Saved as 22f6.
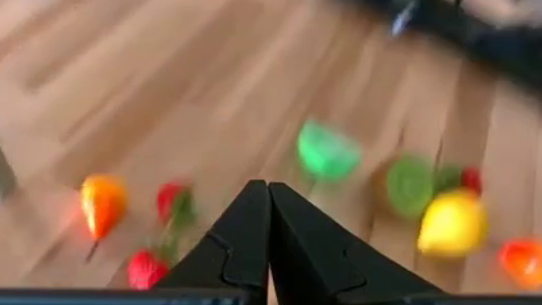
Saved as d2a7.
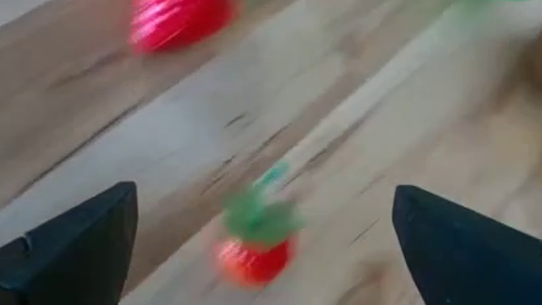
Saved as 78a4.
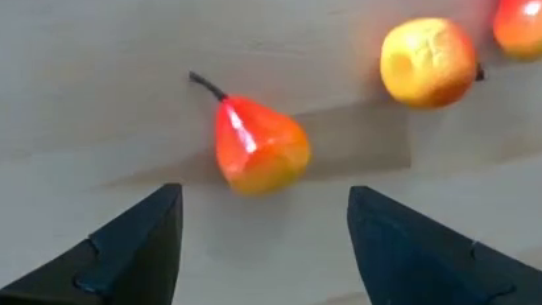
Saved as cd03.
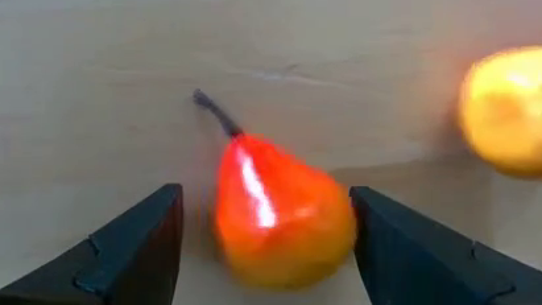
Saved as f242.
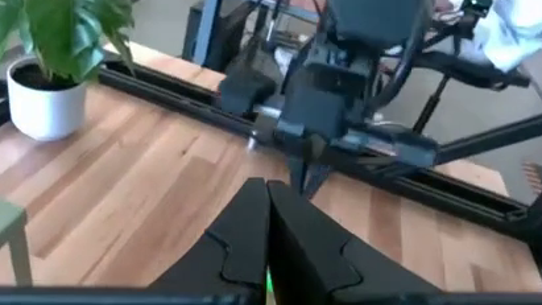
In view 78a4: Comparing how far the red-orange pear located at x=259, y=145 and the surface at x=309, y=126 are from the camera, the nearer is the red-orange pear located at x=259, y=145.
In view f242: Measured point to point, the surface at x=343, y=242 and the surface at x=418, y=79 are three hundred eighteen centimetres apart.
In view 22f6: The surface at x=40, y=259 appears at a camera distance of twenty-five centimetres.
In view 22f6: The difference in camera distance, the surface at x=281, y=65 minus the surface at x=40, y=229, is fifteen centimetres.
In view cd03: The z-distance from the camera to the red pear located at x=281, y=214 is nine centimetres.
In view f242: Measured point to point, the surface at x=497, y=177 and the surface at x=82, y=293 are eighty-two centimetres apart.
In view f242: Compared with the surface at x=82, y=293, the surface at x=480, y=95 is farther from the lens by three hundred thirty-six centimetres.
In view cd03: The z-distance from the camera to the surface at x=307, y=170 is ten centimetres.
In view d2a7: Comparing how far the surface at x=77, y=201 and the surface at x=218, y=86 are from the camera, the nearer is the surface at x=77, y=201.
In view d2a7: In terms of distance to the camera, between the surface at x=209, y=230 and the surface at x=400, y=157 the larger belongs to the surface at x=400, y=157.
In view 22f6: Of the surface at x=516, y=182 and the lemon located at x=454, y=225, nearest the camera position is the lemon located at x=454, y=225.
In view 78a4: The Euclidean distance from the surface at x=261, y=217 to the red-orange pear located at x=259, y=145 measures four centimetres.
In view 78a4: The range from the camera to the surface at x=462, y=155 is nineteen centimetres.
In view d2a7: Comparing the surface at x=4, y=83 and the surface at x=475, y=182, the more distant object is the surface at x=475, y=182.
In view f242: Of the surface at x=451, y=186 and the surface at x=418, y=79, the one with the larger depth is the surface at x=418, y=79.
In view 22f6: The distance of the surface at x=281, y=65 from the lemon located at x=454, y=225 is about twenty centimetres.
